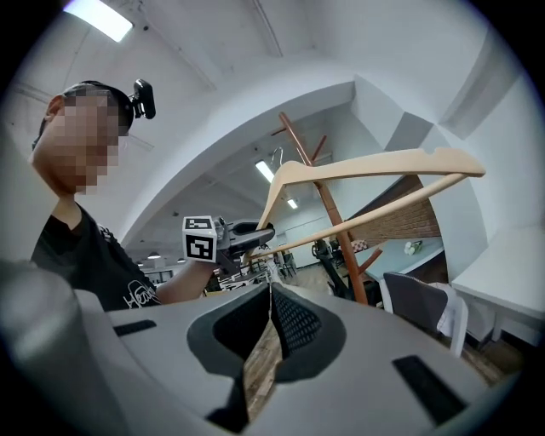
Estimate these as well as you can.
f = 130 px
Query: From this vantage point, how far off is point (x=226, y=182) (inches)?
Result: Close to 126.8 inches.
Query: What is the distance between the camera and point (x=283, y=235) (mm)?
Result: Looks like 5498 millimetres.
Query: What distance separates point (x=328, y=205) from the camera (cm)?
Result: Its depth is about 38.0 centimetres.
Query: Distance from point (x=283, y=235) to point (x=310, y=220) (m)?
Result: 1.296 metres
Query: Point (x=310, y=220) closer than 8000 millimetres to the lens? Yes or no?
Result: yes
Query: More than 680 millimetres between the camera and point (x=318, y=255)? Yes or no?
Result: yes
